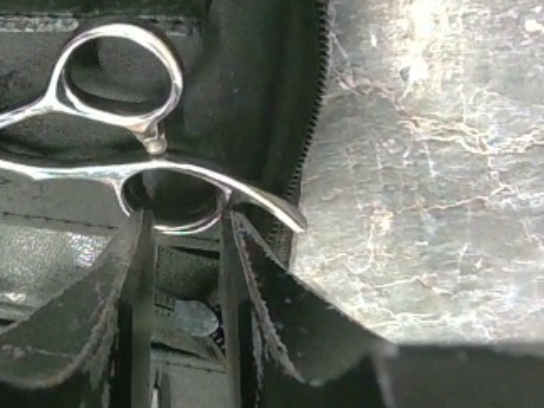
<question>Estimate the real-world distance between the spot at pixel 133,61 and the spot at pixel 509,19.</question>
<answer>7.9 centimeters.</answer>
<question>What distance is the spot at pixel 489,254 from the camera at?</question>
<answer>16.5 centimeters.</answer>
<question>Is it the case that the spot at pixel 450,274 is closer to the camera than the spot at pixel 133,61? Write 1 for yes and 0 for no.</question>
<answer>0</answer>
<question>How far are the spot at pixel 489,254 and the spot at pixel 101,135 from each other?</question>
<answer>9.6 centimeters.</answer>
<question>camera to the spot at pixel 509,19 longer than camera to the spot at pixel 225,405? Write 1 for yes and 0 for no.</question>
<answer>0</answer>
<question>Guess how far the spot at pixel 407,303 is from the lens.</question>
<answer>17.3 centimeters.</answer>
<question>The spot at pixel 225,405 to the spot at pixel 450,274, how far?</question>
<answer>6.6 centimeters.</answer>
